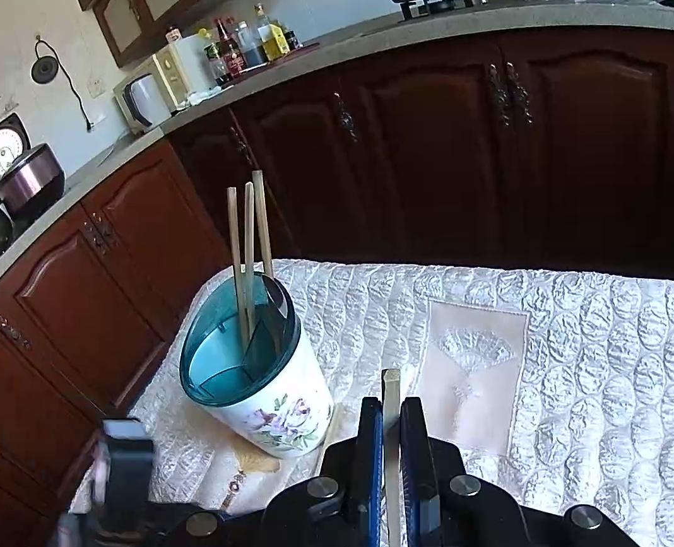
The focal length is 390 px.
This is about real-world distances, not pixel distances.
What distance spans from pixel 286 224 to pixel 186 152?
0.485 metres

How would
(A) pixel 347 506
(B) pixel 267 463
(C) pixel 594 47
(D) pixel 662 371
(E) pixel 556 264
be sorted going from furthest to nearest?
(E) pixel 556 264
(C) pixel 594 47
(B) pixel 267 463
(D) pixel 662 371
(A) pixel 347 506

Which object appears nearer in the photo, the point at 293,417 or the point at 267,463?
the point at 293,417

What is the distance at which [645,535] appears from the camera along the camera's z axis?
158mm

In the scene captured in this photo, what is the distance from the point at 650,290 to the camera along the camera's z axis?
0.858ft

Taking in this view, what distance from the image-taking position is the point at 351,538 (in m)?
0.063

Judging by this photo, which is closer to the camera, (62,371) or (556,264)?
(556,264)

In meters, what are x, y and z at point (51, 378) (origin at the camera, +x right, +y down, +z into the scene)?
(-0.963, 0.309, 1.004)

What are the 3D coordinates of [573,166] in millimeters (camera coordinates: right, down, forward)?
(522, -256, 740)

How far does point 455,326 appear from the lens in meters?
0.359

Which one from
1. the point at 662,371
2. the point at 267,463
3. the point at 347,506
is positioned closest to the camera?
the point at 347,506

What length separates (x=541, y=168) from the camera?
788 mm

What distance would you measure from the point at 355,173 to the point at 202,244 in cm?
76.2

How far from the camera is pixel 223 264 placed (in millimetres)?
1617

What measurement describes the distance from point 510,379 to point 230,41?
149.1 centimetres

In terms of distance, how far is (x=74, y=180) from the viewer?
1242 millimetres

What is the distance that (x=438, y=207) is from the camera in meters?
1.015

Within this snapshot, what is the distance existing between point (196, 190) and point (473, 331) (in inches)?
53.80

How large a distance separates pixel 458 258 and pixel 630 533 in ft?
3.178

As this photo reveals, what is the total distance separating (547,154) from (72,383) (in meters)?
1.547

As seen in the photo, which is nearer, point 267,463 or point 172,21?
point 267,463

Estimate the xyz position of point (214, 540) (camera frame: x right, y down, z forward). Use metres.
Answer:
(-0.025, 0.050, 0.060)

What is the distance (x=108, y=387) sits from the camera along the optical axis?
118.5cm
